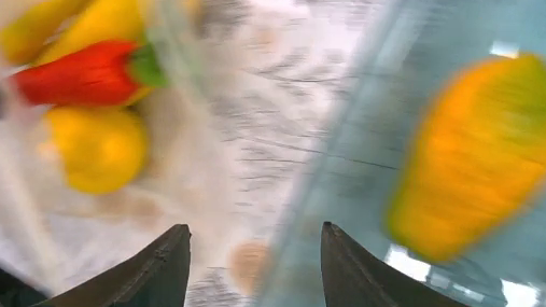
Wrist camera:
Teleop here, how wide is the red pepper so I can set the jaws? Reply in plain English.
Measured across, the red pepper comes to 3.4 cm.

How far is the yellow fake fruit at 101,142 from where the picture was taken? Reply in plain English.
Relative to the camera, the yellow fake fruit at 101,142 sits at a depth of 28.3 cm.

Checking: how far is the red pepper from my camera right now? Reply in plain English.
Seen from the camera, the red pepper lies at a depth of 25.1 cm.

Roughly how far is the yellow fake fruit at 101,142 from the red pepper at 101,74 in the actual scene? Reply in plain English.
In the real scene, the yellow fake fruit at 101,142 and the red pepper at 101,74 are separated by 5.1 cm, point to point.

